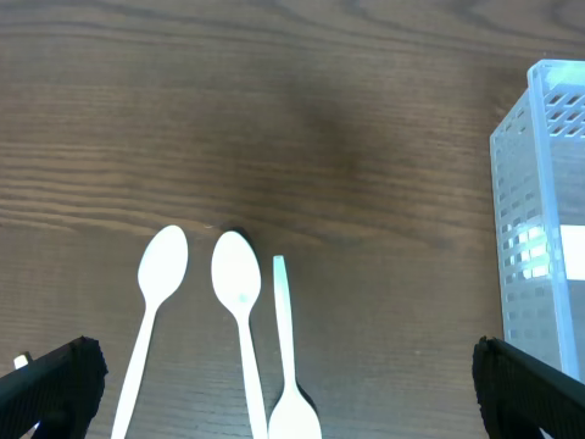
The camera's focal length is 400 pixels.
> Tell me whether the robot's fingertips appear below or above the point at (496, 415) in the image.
Above
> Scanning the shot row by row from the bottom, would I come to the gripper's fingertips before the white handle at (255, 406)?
No
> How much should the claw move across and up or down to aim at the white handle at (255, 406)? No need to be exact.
21 mm left, 181 mm down
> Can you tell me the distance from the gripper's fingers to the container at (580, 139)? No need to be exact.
Approx. 377 mm
